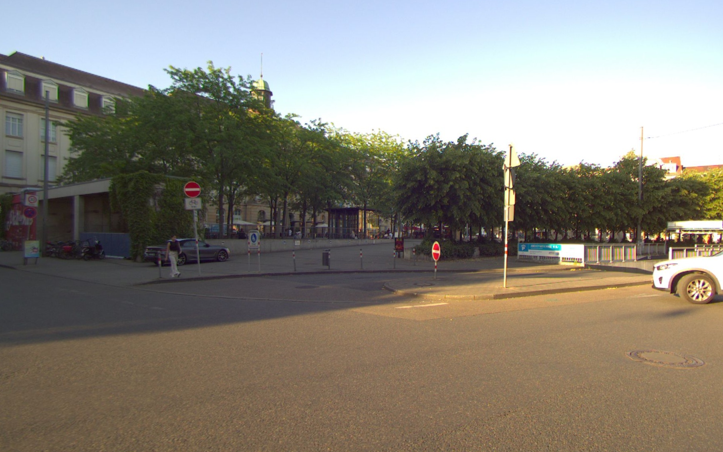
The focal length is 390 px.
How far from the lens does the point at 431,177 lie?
21989mm

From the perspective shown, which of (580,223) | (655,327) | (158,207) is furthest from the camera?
(580,223)

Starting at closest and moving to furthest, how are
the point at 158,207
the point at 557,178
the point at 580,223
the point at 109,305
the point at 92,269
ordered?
1. the point at 109,305
2. the point at 92,269
3. the point at 158,207
4. the point at 557,178
5. the point at 580,223

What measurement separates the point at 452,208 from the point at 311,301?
14370 mm

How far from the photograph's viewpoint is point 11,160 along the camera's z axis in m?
48.6

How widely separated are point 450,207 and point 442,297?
42.9 ft

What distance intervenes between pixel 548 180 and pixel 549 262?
11627 millimetres

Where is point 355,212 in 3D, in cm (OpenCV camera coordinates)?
(-90, -200, 5924)

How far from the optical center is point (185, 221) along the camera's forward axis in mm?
25199

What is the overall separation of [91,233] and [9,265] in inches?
286

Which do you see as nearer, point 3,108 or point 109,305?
point 109,305

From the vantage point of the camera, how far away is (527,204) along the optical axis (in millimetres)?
30155

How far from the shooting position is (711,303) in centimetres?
904

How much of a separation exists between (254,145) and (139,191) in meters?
8.14

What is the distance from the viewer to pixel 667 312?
26.2ft

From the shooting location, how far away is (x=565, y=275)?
15.8m

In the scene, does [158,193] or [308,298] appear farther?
[158,193]

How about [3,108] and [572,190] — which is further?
[3,108]

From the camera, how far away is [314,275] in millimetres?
15507

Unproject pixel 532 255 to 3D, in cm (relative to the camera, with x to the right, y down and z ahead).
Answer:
(998, 166, 2292)

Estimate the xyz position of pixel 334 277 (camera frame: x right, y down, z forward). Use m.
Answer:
(-1.02, 1.85, 14.77)

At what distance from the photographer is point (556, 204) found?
3098 cm

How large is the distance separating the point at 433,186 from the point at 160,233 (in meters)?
16.4
